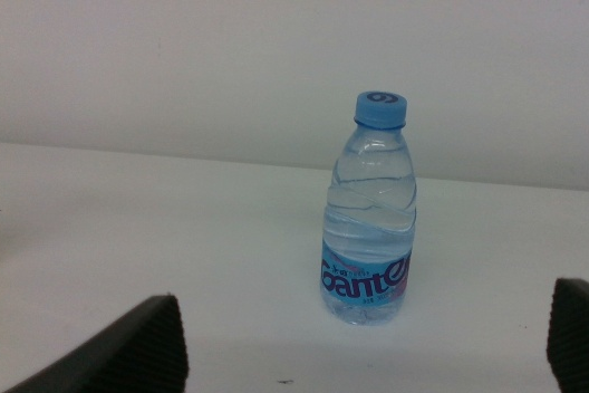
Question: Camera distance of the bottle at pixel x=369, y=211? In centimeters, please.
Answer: 32.9 cm

